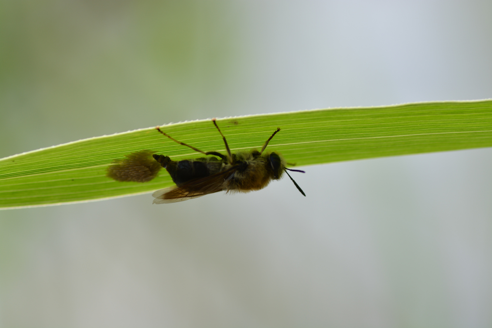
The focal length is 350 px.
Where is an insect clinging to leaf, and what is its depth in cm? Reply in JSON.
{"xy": [220, 171], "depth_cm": 3.7}
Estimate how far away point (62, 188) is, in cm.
3.4
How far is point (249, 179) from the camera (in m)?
0.038
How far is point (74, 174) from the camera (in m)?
0.034
